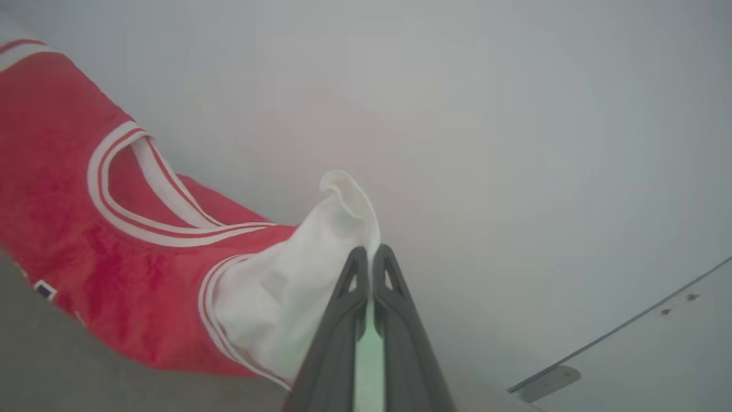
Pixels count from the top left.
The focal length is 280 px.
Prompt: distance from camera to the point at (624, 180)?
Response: About 28.0 cm

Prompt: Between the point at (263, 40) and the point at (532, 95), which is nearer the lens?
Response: The point at (532, 95)

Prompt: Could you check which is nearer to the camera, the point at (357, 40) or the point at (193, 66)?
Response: The point at (357, 40)

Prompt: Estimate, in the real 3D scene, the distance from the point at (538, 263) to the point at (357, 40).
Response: About 34.1 cm

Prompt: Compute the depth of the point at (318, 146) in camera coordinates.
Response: About 36.7 cm

